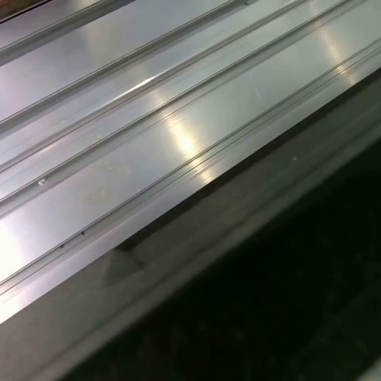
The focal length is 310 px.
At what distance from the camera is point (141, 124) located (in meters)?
0.20

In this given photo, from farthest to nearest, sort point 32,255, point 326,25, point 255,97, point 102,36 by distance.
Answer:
1. point 326,25
2. point 255,97
3. point 102,36
4. point 32,255

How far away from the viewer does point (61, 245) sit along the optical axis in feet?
0.60

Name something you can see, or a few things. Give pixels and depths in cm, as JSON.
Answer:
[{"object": "slatted aluminium table", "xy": [76, 159], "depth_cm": 18.9}]

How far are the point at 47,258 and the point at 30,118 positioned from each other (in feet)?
0.28

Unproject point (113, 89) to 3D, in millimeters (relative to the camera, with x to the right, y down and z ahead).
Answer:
(-49, -64, 199)

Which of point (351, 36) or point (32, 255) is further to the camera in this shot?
point (351, 36)

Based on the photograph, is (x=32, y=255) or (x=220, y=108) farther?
(x=220, y=108)

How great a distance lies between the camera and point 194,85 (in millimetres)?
212

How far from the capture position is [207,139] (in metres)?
0.21

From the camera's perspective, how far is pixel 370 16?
251 mm

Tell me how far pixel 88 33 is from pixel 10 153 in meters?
0.09

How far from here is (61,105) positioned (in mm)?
190

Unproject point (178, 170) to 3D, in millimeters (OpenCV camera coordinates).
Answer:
(-8, -13, 204)

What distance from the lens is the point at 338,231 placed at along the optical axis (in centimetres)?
22.1

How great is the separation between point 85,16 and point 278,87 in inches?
5.46

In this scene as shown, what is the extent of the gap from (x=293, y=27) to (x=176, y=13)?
0.285 ft

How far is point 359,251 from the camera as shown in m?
0.22
